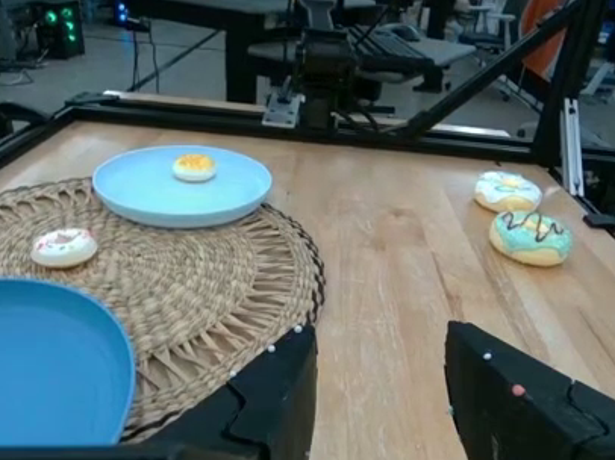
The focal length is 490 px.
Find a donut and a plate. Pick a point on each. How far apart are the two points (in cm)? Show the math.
Donut: at (530, 238), depth ≈ 48.6 cm
Plate: at (156, 200), depth ≈ 51.2 cm
Gap across the image ≈ 38.3 cm
Depth gap = 51.2 - 48.6 = 2.6 cm
Straight-line distance = √(gap across the image² + depth gap²) = √(38.3² + 2.6²) = 38.4 cm
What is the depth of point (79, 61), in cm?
398.4
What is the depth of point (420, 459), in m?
0.29
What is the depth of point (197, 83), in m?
3.41
